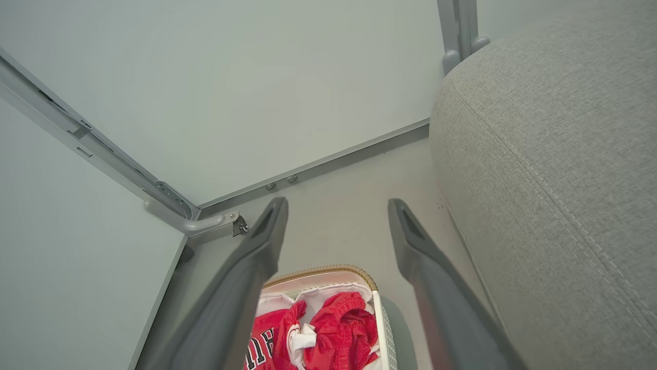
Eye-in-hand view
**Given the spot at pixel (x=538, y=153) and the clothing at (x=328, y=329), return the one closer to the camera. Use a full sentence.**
Out of the spot at pixel (x=538, y=153) and the clothing at (x=328, y=329), closest to the camera is the spot at pixel (x=538, y=153).

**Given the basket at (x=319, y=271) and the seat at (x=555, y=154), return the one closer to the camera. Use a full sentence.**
Out of the basket at (x=319, y=271) and the seat at (x=555, y=154), closest to the camera is the seat.

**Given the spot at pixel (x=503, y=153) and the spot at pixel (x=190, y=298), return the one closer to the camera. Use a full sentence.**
Out of the spot at pixel (x=503, y=153) and the spot at pixel (x=190, y=298), closest to the camera is the spot at pixel (x=503, y=153).

